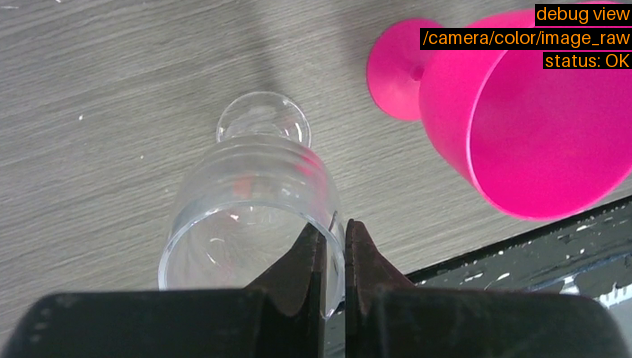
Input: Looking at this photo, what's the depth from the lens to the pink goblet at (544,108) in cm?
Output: 19 centimeters.
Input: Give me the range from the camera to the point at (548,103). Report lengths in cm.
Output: 19 centimeters.
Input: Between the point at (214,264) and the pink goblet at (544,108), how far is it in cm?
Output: 18 centimeters.
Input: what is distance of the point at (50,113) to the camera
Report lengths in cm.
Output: 27 centimeters.
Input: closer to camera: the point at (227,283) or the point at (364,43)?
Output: The point at (227,283).
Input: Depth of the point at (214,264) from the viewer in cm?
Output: 16 centimeters.
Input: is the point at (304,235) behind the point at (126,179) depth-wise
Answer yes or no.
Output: No.
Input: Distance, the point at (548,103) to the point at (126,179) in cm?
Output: 28 centimeters.
